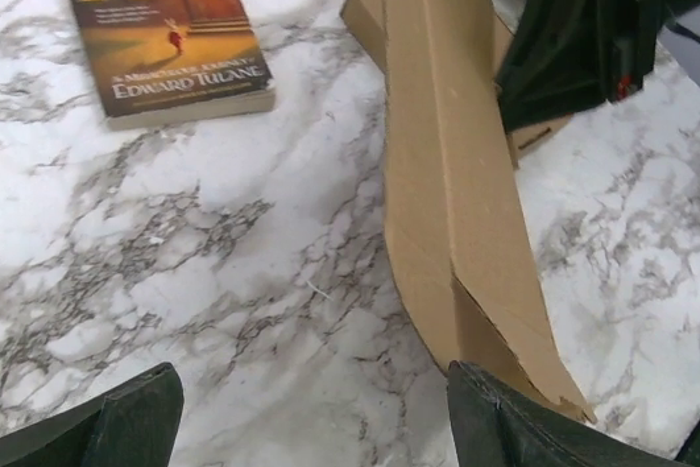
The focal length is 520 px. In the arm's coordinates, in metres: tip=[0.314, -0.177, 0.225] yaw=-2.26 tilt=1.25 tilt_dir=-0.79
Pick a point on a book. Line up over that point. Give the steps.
Book: pixel (173, 50)
Going straight down, the gripper lands at: (231, 447)
Error right in the picture ≈ -0.065 m
Error up in the picture ≈ 0.287 m
Picture right, in the arm's axes = (cos(yaw), sin(yaw)) = (cos(-2.26), sin(-2.26)) = (-0.636, -0.772)
Picture up, in the arm's axes = (-sin(yaw), cos(yaw)) = (0.772, -0.636)
Move = error right × picture right + error up × picture up = -0.065 × (-0.636, -0.772) + 0.287 × (0.772, -0.636) = (0.263, -0.132) m
Goal = tip + move = (0.314, -0.177) + (0.263, -0.132) = (0.577, -0.309) m
Length of the move = √(0.263² + (-0.132)²) = 0.294 m
Lined up before the move (within 0.02 m)? 0.294 ≥ 0.02, so no
